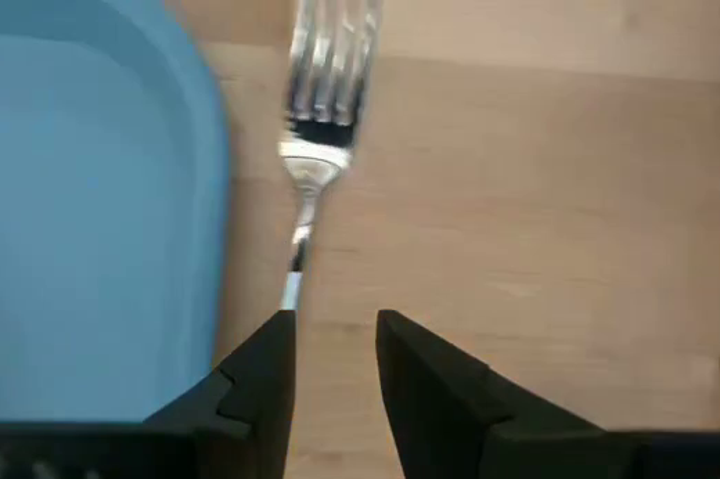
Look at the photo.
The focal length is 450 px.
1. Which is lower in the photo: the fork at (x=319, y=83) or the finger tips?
the finger tips
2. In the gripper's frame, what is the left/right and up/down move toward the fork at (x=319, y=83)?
3 millimeters left and 55 millimeters up
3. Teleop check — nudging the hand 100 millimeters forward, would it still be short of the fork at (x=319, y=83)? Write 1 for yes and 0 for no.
0
